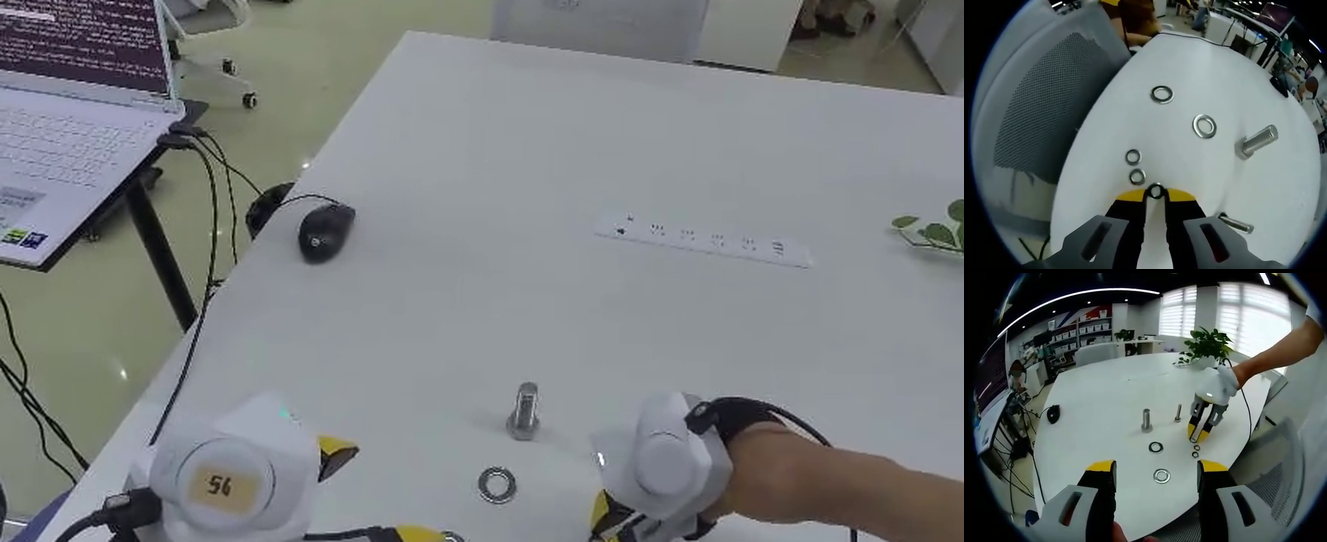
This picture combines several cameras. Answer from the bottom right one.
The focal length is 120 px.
Euclidean distance the spot at (1098, 455) to the small upright bolt @ (1178, 412)	25.7 cm
Euclidean distance the spot at (1124, 501) to the spot at (1207, 392)	26.3 cm
Euclidean distance the spot at (1226, 353) to the spot at (1132, 498)	109.6 cm
Euclidean distance the spot at (1147, 479) to the spot at (1157, 408)	25.1 cm
the spot at (1207, 392)/the small upright bolt @ (1178, 412) closer to camera	the spot at (1207, 392)
